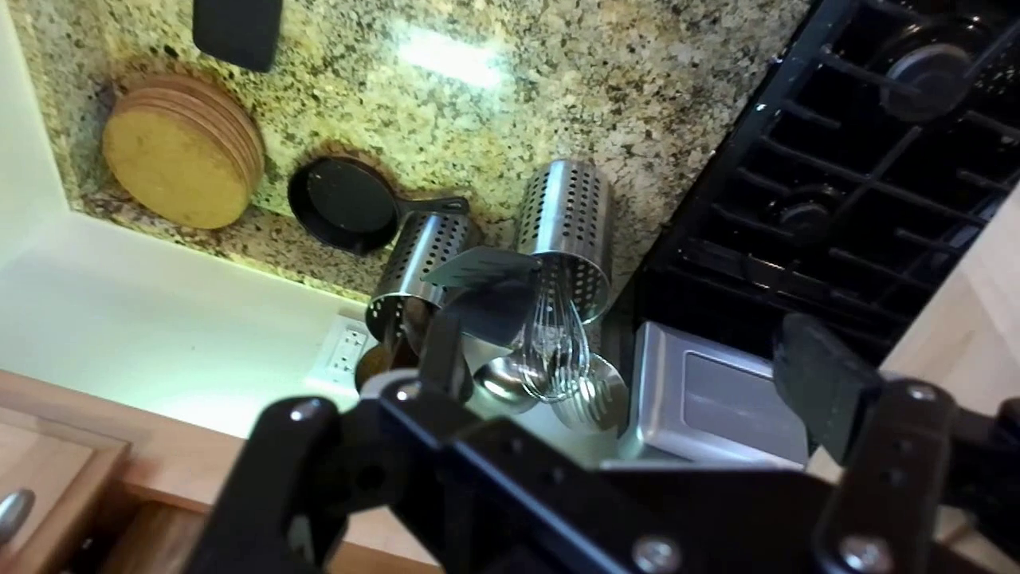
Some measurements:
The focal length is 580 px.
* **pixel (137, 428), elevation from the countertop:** 49.2 centimetres.
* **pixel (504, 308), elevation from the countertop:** 24.8 centimetres.
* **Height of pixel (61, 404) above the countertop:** 49.3 centimetres.
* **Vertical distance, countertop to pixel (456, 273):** 24.9 centimetres.
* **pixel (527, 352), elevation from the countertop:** 22.1 centimetres.
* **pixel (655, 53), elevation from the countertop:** 0.0 centimetres.
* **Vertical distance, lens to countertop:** 64.2 centimetres.
